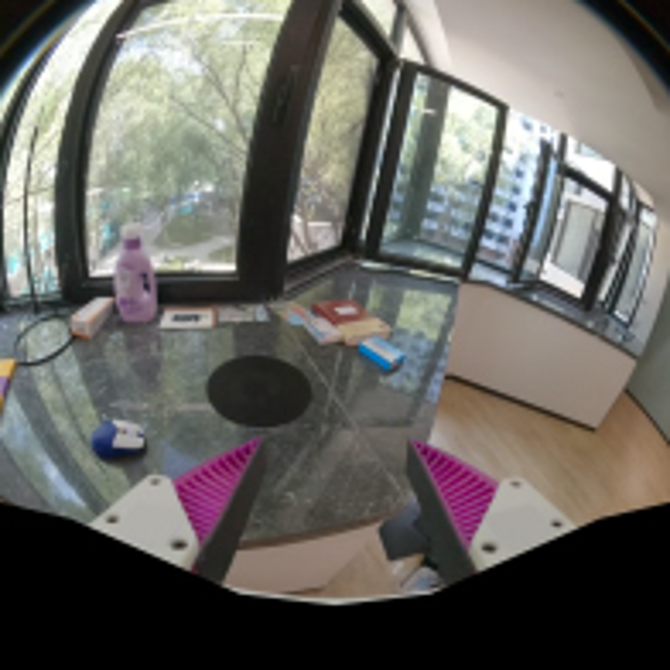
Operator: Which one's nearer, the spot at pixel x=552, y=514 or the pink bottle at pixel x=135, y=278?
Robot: the spot at pixel x=552, y=514
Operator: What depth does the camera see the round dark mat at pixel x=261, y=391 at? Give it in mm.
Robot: 593 mm
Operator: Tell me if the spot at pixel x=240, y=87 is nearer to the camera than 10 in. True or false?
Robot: false
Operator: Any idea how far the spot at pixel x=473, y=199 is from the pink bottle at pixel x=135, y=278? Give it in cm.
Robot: 161.0 cm
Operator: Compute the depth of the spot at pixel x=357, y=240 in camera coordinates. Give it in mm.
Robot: 1486 mm
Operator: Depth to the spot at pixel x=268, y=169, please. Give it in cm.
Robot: 70.4 cm
